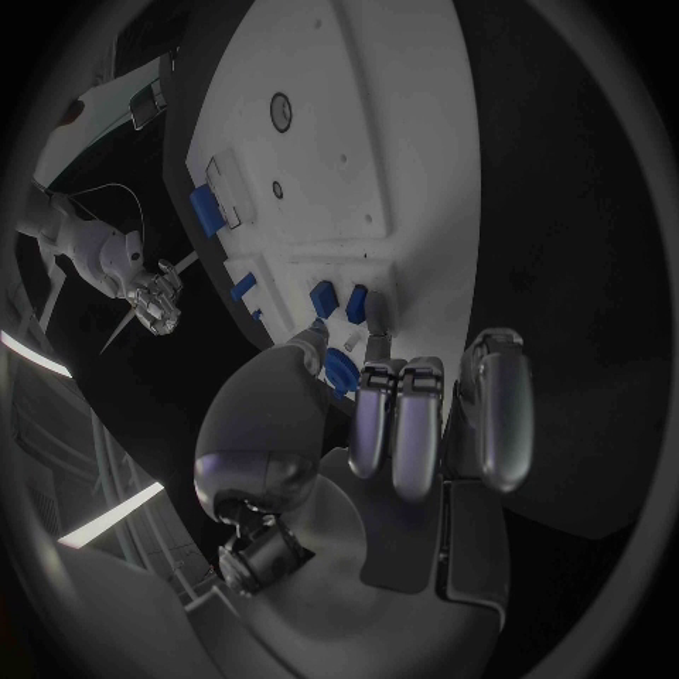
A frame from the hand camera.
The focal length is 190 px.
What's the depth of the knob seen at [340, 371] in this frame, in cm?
25.1 cm
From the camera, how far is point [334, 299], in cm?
17.0 cm
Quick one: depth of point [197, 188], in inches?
7.9 in
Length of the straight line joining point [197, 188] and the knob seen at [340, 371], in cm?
30.0 cm
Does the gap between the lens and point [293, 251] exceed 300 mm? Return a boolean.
False
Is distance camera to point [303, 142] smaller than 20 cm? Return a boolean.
True
